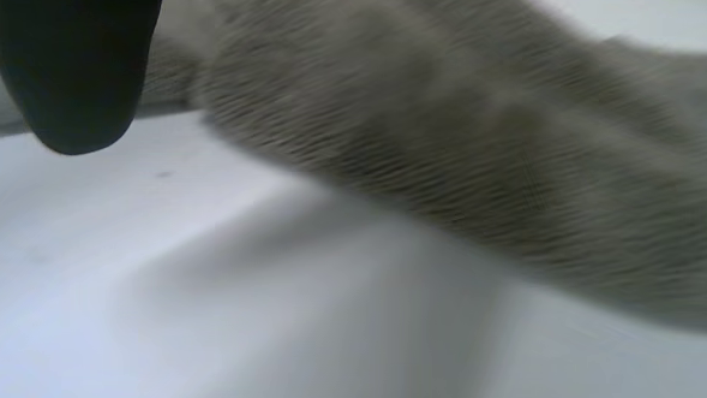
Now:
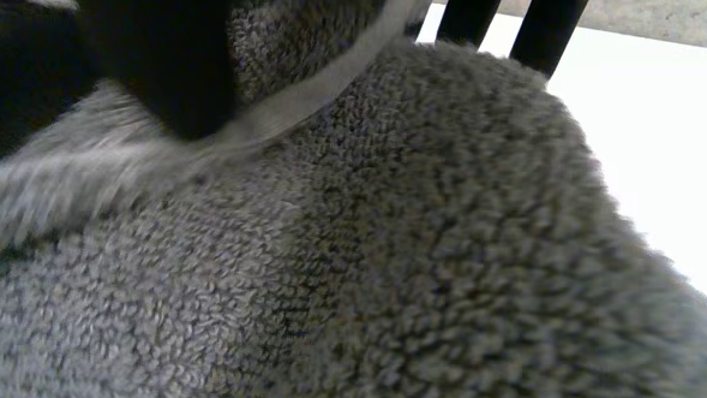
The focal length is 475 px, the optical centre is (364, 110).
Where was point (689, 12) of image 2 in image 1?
out of view
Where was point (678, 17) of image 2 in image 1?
out of view
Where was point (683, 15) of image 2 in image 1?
out of view
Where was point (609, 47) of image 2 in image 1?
out of view
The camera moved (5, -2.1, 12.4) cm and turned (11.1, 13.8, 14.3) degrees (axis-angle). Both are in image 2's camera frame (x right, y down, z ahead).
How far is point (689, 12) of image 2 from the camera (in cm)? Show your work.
In image 1: out of view, so can't triangulate
Depth ≈ 48.7 cm
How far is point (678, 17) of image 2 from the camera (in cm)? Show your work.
In image 1: out of view, so can't triangulate
Depth ≈ 49.4 cm
